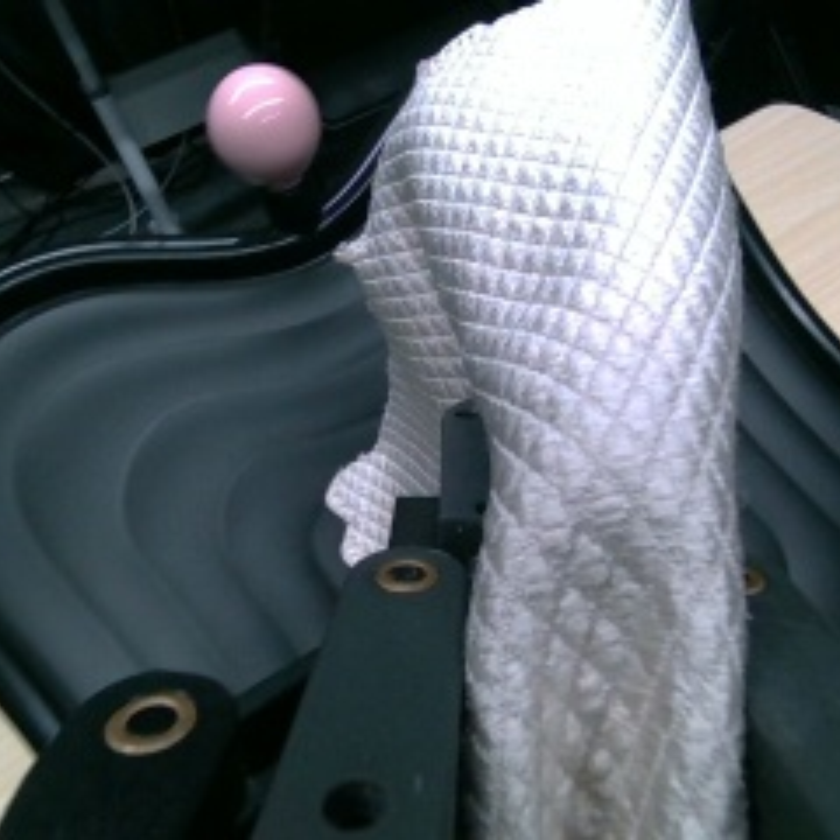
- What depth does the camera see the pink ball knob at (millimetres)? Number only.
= 207
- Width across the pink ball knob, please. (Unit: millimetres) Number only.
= 31
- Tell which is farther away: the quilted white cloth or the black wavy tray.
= black wavy tray
